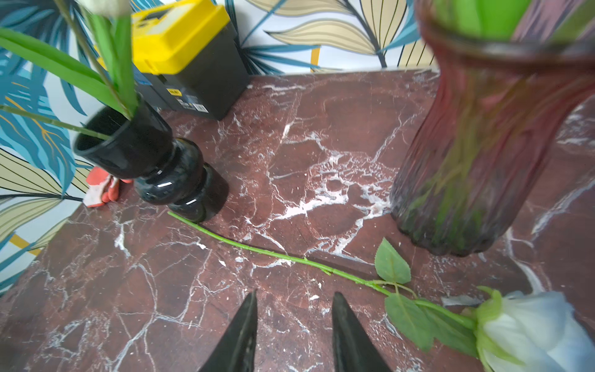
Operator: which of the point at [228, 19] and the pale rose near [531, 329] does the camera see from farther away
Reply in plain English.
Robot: It's the point at [228, 19].
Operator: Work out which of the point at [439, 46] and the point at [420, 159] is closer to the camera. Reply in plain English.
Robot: That would be the point at [439, 46].
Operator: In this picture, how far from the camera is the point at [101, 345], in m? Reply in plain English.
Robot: Depth: 0.306 m.
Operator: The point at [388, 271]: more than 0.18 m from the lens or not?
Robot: yes
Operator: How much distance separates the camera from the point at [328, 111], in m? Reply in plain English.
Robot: About 0.397 m from the camera.
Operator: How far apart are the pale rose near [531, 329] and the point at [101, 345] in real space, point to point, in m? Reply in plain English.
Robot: Roughly 0.489 m.
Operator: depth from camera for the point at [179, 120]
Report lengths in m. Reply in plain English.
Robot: Somewhere near 0.564 m.
